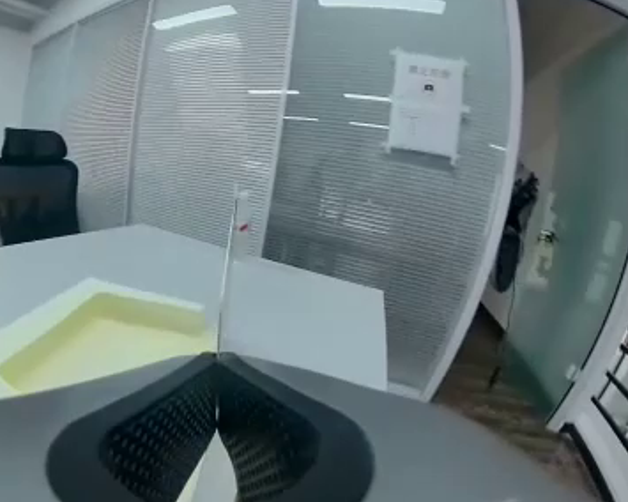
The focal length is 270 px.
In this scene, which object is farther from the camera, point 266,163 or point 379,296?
point 266,163

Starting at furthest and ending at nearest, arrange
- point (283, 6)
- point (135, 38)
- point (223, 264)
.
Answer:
point (135, 38) → point (283, 6) → point (223, 264)

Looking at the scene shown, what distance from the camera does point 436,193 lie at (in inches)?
48.98

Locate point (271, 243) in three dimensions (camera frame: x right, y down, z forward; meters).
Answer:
(-0.223, -0.042, 1.432)

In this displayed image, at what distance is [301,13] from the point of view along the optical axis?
3.701 feet

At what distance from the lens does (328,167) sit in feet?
4.261

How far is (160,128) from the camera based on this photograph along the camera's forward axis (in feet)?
4.570

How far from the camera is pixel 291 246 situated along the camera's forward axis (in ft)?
4.658

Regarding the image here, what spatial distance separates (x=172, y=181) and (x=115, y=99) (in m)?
0.857

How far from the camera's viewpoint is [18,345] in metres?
0.186

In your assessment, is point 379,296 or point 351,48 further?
point 351,48

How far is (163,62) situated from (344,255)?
1.633 metres

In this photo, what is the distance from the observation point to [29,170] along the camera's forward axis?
0.704 metres

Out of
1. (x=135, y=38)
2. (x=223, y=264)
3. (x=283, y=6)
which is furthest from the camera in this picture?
(x=135, y=38)

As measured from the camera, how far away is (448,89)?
111.7cm

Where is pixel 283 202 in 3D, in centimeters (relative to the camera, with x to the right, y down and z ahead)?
(-14.9, -25.1, 137.5)

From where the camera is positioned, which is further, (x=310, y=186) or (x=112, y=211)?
(x=112, y=211)

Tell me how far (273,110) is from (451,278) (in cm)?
120.0

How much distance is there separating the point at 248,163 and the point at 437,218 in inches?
38.16

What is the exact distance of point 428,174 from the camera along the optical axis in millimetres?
1229

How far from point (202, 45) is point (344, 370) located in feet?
5.773

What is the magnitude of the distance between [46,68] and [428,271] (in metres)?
3.692

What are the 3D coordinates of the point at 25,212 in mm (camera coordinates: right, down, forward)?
(-1216, -148, 706)
